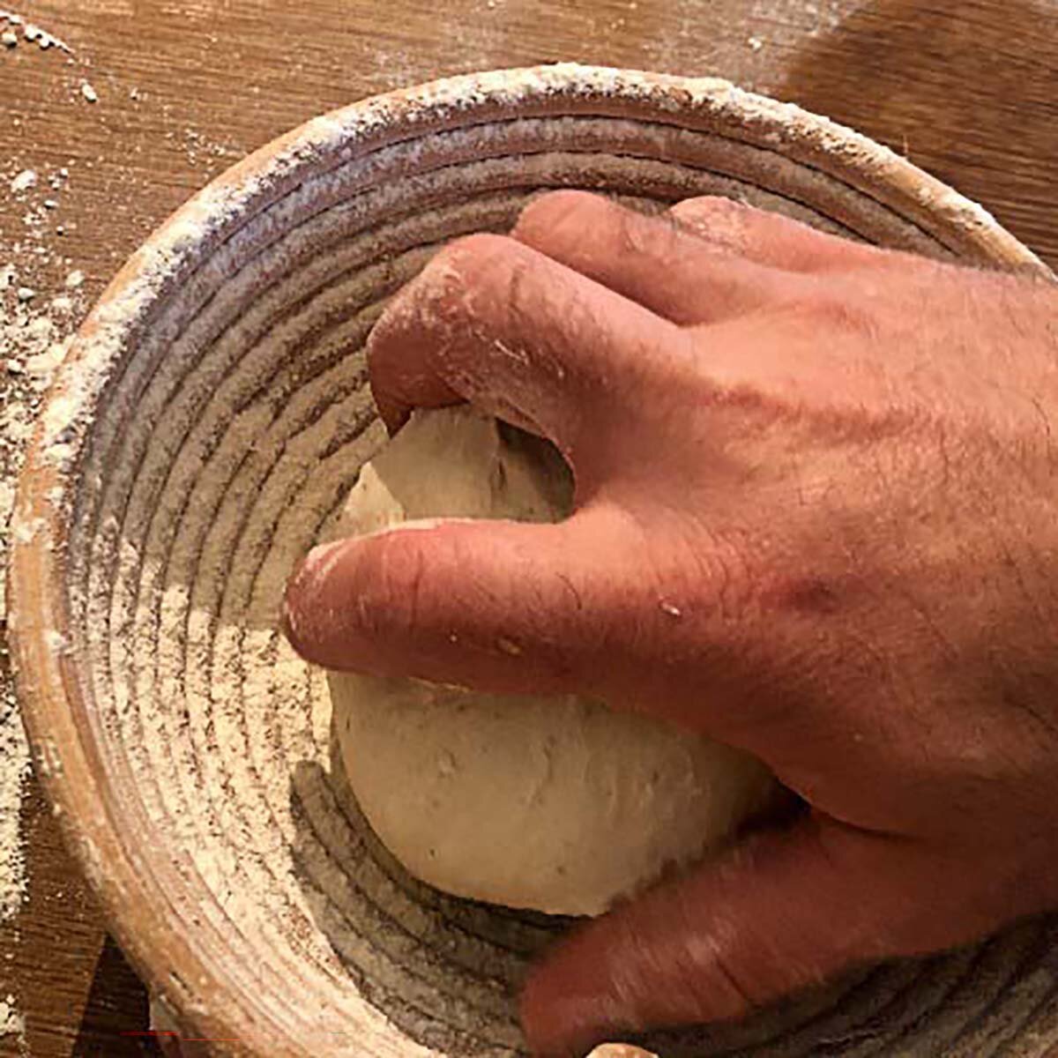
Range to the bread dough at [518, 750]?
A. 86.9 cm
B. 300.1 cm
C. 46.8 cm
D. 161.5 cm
C. 46.8 cm

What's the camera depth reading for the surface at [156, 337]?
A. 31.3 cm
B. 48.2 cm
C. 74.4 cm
B. 48.2 cm

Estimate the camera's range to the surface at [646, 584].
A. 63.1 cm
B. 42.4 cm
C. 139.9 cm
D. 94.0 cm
B. 42.4 cm

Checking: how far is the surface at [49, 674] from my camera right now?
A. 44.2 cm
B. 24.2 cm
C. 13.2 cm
A. 44.2 cm

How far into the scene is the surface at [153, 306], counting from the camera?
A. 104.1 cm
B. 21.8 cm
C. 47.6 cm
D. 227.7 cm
C. 47.6 cm

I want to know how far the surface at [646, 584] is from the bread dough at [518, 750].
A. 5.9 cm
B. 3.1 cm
A. 5.9 cm

